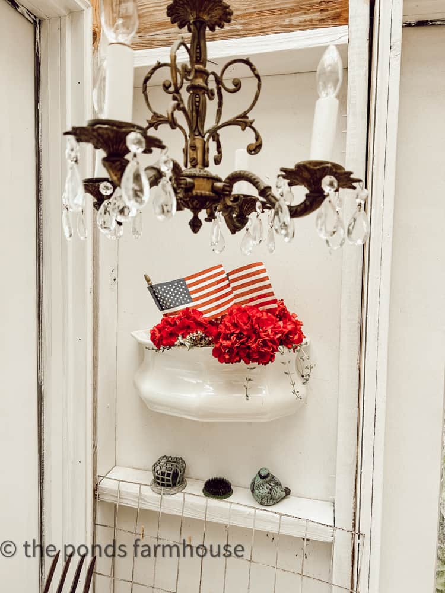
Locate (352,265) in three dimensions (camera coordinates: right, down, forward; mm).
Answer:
(336, -79, 1125)

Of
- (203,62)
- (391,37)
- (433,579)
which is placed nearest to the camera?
(203,62)

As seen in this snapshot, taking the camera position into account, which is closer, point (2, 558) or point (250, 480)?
point (2, 558)

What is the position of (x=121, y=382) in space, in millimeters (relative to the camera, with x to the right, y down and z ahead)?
(-339, 287, 1462)

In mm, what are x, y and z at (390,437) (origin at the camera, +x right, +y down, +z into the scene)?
(460, 387, 1192)

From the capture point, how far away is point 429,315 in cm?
116

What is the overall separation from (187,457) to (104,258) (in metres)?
0.69

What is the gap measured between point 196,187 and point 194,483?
109 centimetres

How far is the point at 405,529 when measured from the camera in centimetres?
118

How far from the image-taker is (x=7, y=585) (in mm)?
1146

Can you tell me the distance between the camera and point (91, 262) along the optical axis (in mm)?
1274

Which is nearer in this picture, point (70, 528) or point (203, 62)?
point (203, 62)

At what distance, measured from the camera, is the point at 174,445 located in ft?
4.67

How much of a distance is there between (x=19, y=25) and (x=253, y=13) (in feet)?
2.03

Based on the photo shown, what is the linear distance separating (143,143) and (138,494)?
1.18 meters

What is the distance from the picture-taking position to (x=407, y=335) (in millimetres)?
1175

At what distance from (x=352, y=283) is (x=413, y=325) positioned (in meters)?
0.22

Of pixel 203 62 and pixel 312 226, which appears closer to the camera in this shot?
pixel 203 62

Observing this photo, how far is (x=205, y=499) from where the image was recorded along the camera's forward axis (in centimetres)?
130

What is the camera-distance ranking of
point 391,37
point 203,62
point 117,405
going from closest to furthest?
point 203,62 < point 391,37 < point 117,405

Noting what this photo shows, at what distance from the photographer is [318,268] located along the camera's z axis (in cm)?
128

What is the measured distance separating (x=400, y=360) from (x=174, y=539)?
92 centimetres

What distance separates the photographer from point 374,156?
1.03m
